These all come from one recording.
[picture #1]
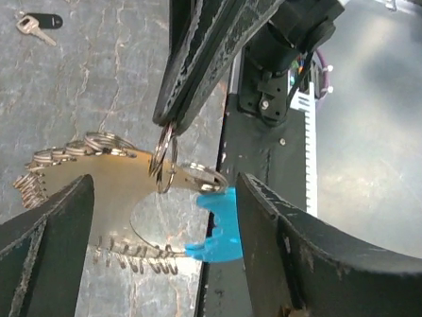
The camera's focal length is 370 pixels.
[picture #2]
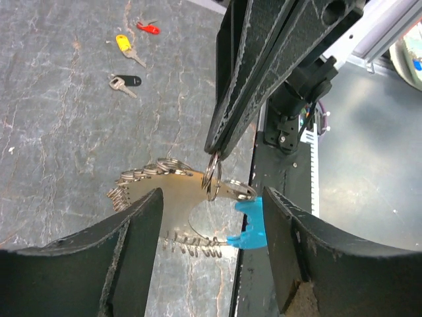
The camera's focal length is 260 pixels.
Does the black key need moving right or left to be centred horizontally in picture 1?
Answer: right
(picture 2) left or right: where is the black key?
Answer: left
